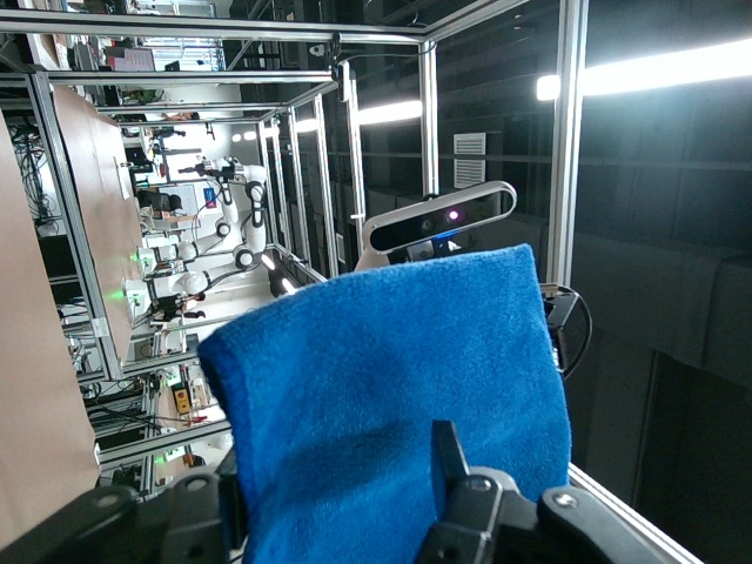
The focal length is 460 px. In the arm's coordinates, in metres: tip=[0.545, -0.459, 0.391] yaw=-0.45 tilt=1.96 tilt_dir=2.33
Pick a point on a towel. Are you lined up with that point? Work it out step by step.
Towel: pixel (388, 389)
Where the gripper would land if it went straight down: left of the image
Gap right in the image ≈ 0.008 m
Gap up in the image ≈ -0.033 m
Image right, in the arm's axes = (cos(yaw), sin(yaw)) = (cos(-0.45), sin(-0.45)) = (0.900, -0.435)
Image up, in the arm's axes = (-sin(yaw), cos(yaw)) = (0.435, 0.900)
Move = gap right · image right + gap up · image up = 0.008 · (0.900, -0.435) + (-0.033) · (0.435, 0.900) = (-0.007, -0.033) m
Goal = tip + move = (0.545, -0.459) + (-0.007, -0.033) = (0.538, -0.492) m
Length of the move = √((-0.007)² + (-0.033)²) = 0.034 m
Lined up (within 0.02 m)? 0.034 ≥ 0.02, so no
